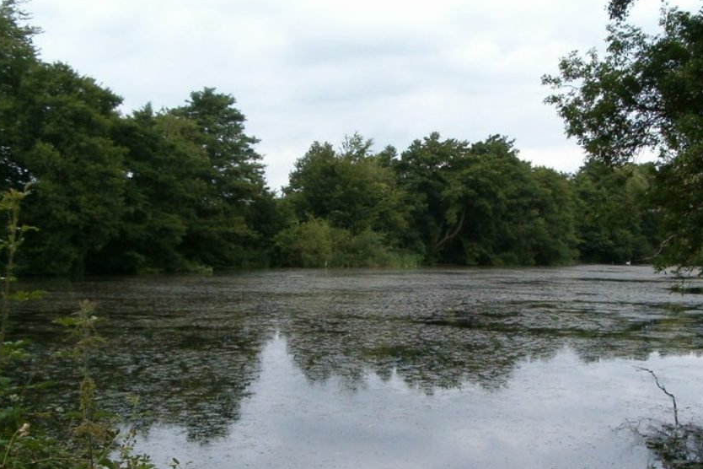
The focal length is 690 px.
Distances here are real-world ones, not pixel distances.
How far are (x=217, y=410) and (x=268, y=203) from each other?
110 ft

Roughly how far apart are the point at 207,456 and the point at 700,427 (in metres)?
3.88

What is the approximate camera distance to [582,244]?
6256cm

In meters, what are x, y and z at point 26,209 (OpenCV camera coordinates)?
(-10.84, -0.80, 23.74)

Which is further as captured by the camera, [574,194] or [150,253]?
[574,194]

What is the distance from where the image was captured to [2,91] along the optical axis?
24978mm

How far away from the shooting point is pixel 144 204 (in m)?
29.8

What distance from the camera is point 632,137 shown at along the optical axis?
794 centimetres

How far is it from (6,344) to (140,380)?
4.54m

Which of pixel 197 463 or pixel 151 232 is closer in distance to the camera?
pixel 197 463

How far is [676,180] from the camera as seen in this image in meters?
7.00

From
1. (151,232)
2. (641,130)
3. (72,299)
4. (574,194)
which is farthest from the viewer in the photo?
(574,194)

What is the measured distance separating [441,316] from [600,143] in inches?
219

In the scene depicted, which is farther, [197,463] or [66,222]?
[66,222]

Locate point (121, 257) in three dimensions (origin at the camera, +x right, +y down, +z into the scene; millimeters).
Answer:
(-9432, 985, 28905)

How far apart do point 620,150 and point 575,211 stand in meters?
54.2

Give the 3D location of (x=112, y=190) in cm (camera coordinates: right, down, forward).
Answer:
(-870, -159, 2580)

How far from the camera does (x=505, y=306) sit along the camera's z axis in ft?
48.9

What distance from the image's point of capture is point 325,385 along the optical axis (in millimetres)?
6890

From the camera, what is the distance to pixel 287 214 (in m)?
40.2

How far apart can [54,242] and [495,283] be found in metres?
15.4

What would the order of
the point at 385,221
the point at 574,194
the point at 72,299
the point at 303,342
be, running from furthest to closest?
the point at 574,194
the point at 385,221
the point at 72,299
the point at 303,342

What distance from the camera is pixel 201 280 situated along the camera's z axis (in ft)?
81.9
